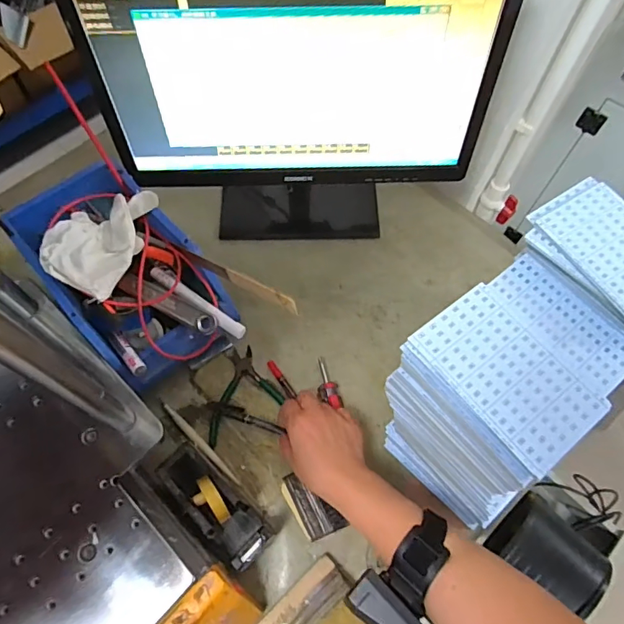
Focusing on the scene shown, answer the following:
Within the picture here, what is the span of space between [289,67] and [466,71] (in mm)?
192

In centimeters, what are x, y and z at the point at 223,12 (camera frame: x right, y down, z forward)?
(-8.6, -29.0, 46.0)

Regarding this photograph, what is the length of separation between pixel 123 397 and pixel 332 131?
0.386 meters

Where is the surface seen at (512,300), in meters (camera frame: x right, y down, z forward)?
(0.180, -0.010, 0.425)

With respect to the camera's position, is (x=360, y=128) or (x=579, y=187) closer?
(x=579, y=187)

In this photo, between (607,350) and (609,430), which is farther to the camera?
(609,430)

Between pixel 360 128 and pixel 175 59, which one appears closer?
pixel 175 59

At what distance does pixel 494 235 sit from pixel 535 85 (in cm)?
20.3

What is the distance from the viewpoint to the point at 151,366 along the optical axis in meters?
0.540

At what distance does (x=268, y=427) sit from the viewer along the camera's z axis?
549 mm

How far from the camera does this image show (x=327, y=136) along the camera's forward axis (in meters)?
0.580

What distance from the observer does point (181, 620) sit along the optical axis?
40.9 cm

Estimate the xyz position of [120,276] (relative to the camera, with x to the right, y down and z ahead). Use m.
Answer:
(-0.208, -0.039, 0.516)

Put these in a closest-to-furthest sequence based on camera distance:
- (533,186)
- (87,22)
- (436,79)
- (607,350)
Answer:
1. (607,350)
2. (87,22)
3. (436,79)
4. (533,186)

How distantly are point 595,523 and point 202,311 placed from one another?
642mm

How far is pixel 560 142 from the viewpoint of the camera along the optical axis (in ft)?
3.606

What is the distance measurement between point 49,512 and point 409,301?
0.475m

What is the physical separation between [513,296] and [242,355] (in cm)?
33.0

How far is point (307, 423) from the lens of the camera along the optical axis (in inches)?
19.01

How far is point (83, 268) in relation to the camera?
1.662ft

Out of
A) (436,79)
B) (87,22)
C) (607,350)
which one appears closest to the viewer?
(607,350)

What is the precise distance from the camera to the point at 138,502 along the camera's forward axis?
1.464 ft

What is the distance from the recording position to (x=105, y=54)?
49.1 cm
